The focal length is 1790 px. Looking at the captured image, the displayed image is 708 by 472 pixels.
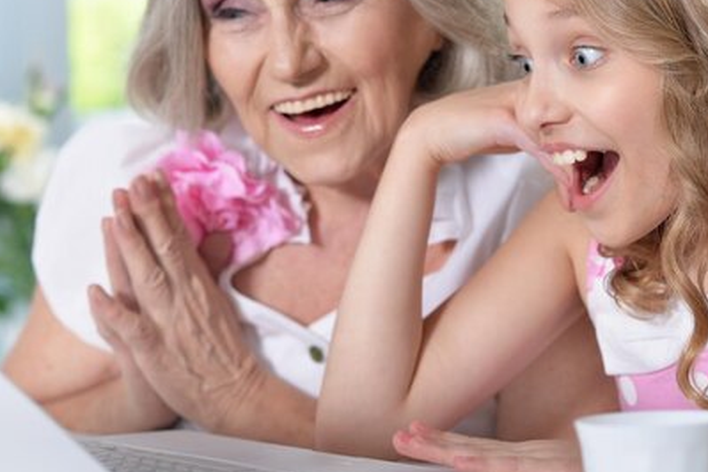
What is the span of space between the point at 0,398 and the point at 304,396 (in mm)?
936

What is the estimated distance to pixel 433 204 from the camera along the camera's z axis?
76.4 inches

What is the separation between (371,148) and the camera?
207 cm

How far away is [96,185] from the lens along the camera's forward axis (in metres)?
2.31

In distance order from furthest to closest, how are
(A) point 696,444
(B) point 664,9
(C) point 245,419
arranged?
(C) point 245,419 > (B) point 664,9 > (A) point 696,444

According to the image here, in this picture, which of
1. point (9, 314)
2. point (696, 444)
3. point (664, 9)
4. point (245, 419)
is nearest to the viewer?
point (696, 444)

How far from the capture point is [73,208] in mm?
2316

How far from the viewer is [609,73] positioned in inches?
62.2

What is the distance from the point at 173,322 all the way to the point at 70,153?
1.26 ft

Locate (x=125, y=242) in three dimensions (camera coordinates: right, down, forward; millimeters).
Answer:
(-260, 7, 2032)

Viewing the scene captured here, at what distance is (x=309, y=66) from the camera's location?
2.03 metres

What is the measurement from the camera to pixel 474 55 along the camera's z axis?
2.13 meters

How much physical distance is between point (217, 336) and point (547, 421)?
39 cm

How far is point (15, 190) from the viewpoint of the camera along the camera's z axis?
346 centimetres

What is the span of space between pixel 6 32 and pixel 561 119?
2537 millimetres

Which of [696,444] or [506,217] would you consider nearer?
[696,444]

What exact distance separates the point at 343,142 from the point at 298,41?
126 millimetres

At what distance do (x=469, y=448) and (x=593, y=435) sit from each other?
305 millimetres

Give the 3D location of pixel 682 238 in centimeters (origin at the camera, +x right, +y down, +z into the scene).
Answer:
(30, 0, 165)

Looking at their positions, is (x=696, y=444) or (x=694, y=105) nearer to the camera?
(x=696, y=444)

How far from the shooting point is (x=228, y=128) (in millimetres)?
2272

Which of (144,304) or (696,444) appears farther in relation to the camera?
(144,304)

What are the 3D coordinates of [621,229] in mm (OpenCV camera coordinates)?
(241, -6, 1619)
